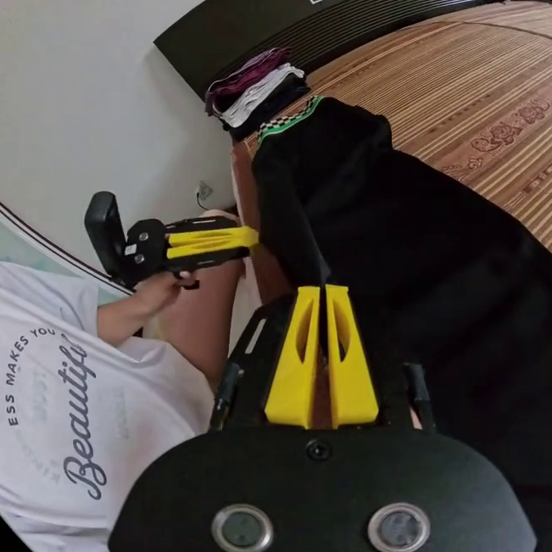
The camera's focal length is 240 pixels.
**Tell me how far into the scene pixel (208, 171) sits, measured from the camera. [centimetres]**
approximately 142.9 cm

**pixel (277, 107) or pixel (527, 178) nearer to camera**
pixel (527, 178)

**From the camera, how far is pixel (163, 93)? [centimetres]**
approximately 101.2 cm

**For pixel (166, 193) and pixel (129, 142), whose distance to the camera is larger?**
pixel (166, 193)

